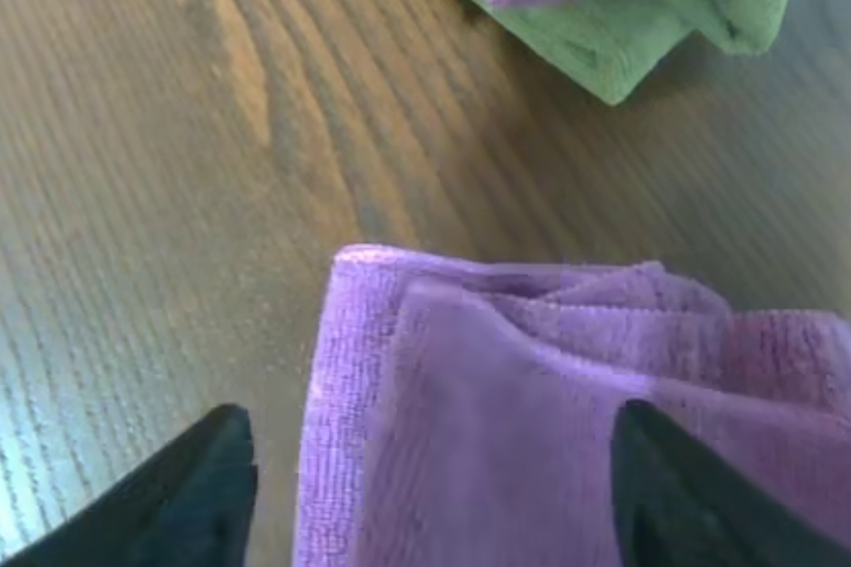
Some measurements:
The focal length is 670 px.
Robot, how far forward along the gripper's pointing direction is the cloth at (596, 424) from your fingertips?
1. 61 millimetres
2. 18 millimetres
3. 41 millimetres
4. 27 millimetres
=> 3
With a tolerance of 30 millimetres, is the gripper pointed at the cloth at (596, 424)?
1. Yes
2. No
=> 2
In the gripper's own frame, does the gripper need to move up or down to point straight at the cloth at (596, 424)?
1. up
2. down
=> 2
